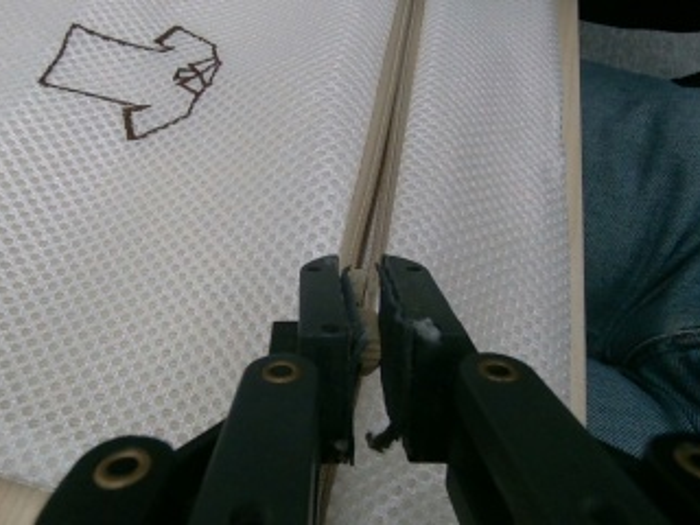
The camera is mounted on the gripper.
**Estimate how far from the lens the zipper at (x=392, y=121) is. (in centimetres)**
I'd estimate 18.4 centimetres.

